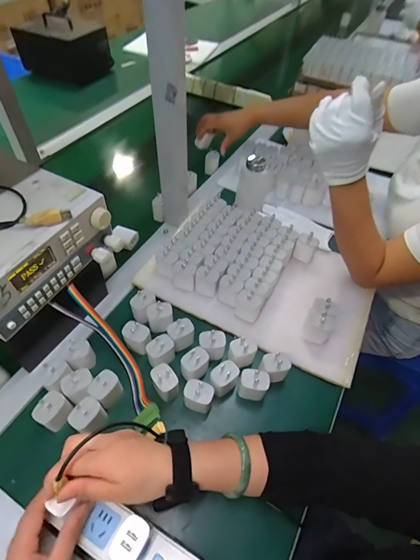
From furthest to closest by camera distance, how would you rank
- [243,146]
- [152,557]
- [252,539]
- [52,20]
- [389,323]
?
[52,20] > [243,146] > [389,323] > [252,539] > [152,557]

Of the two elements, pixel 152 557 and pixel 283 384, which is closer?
pixel 152 557

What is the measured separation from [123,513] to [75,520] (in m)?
0.055

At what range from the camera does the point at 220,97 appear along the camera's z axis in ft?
3.534

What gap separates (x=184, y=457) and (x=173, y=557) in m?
0.107

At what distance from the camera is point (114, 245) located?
0.484m

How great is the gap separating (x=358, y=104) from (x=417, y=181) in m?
0.286

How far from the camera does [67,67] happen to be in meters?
1.097

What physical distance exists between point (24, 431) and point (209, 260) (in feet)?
1.240

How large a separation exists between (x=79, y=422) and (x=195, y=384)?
0.157 meters

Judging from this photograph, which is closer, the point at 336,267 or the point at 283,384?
the point at 283,384

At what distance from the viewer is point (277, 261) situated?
0.584 m

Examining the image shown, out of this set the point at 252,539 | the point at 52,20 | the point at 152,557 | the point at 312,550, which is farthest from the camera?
the point at 52,20

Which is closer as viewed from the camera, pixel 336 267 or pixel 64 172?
pixel 336 267

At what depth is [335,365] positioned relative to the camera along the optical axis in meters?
0.521

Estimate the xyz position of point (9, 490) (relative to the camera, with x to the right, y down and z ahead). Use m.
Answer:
(-0.253, 0.265, 0.409)

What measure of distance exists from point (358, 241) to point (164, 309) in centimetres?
34.5

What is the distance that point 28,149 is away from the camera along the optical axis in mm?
787

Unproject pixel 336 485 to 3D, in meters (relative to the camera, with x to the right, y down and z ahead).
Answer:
(0.155, 0.251, 0.396)

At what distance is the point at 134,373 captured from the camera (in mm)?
504

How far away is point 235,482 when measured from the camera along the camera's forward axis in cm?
36.5

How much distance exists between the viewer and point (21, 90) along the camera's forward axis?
113.8 centimetres

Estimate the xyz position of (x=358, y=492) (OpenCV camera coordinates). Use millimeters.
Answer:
(177, 252, 385)
